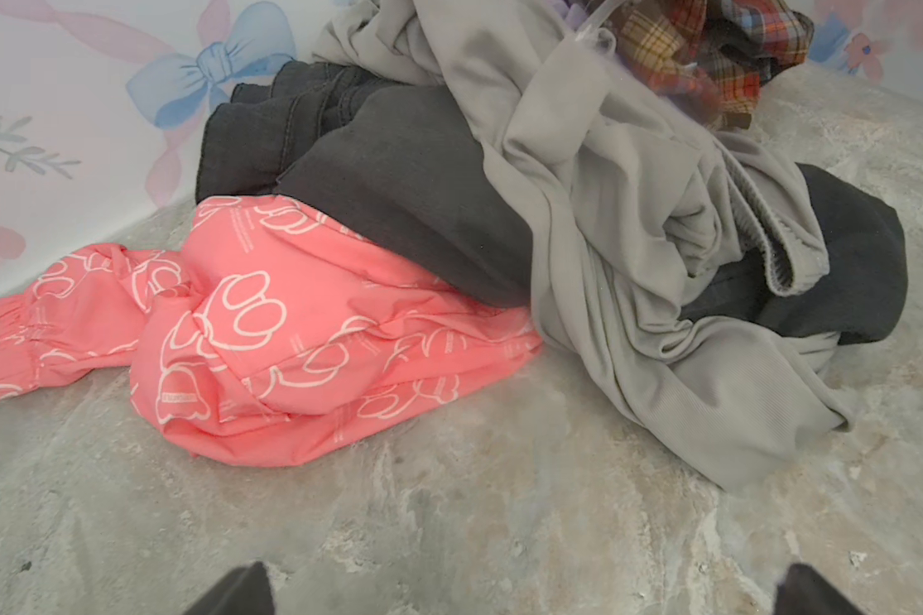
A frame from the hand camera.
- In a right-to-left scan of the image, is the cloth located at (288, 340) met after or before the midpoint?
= after
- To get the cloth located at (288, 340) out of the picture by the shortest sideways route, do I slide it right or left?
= left
